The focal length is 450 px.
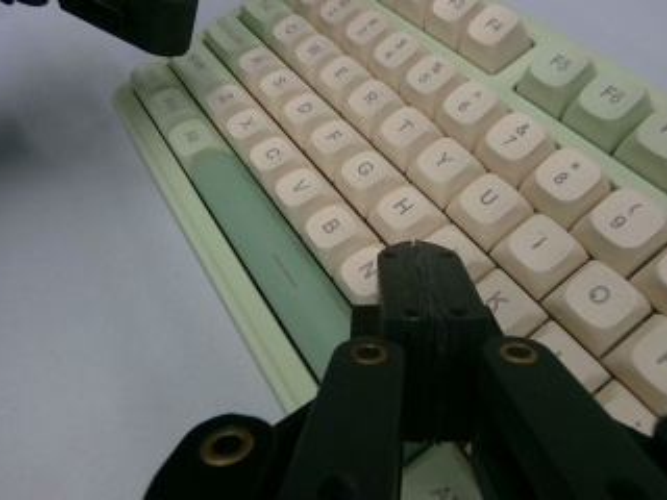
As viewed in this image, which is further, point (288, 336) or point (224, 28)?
point (224, 28)

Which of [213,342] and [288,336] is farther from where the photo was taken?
[213,342]

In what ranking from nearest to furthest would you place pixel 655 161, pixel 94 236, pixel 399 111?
pixel 655 161 → pixel 399 111 → pixel 94 236

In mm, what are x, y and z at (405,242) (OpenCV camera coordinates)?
(20, -2, 123)

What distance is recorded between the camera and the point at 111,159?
0.718 ft

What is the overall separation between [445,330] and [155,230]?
149mm

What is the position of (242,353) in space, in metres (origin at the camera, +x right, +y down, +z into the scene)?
(-0.029, 0.034, 0.151)

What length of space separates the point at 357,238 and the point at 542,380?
75 millimetres

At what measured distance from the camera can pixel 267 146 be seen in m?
0.15

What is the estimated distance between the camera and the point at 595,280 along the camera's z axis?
0.335 ft

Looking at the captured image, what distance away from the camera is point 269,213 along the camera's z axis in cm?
14.2

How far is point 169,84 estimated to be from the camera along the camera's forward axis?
0.620 ft

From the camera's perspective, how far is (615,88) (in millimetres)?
119

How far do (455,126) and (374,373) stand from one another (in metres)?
0.10

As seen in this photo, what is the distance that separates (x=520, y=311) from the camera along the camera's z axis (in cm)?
10.5

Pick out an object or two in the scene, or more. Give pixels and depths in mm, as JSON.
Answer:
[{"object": "keyboard", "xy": [236, 236], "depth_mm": 142}]

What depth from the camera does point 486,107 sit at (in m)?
0.13
